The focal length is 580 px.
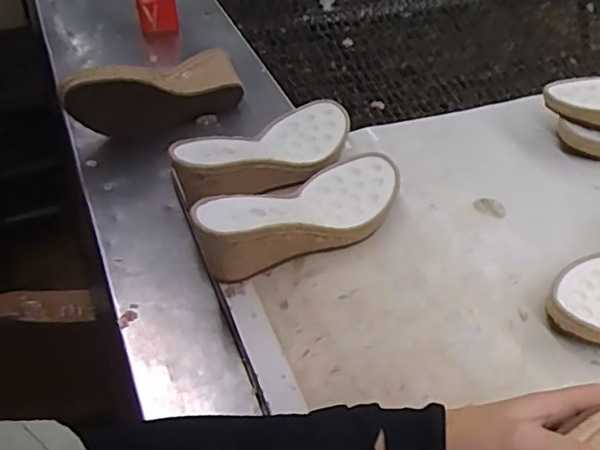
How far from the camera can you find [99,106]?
621 mm

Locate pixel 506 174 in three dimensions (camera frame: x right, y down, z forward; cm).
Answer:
(22.4, -5.4, 63.4)

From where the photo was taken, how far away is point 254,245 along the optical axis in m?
0.464

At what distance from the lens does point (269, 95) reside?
30.65 inches

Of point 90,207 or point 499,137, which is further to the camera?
point 499,137

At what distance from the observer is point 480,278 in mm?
519

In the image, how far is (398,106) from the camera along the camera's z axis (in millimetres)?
790

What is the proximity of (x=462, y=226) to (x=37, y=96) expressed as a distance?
96.0cm

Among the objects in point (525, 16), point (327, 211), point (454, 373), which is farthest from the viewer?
point (525, 16)

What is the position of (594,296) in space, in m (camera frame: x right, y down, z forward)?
(0.241, 0.059, 0.478)

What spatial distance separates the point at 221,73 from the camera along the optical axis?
2.330 feet

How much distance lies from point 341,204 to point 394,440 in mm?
250

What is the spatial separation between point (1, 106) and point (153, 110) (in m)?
0.750

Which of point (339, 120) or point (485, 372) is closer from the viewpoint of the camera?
point (485, 372)

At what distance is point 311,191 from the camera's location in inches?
21.95

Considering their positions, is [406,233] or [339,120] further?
[339,120]

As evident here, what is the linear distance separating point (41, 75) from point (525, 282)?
103.9cm

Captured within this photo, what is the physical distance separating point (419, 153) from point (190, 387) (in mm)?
357

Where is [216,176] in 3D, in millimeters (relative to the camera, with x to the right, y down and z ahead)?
(-73, -42, 508)

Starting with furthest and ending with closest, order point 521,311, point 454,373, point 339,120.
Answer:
point 339,120 → point 521,311 → point 454,373

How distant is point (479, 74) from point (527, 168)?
0.275m

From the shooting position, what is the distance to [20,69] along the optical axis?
120.6cm

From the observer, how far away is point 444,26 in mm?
959
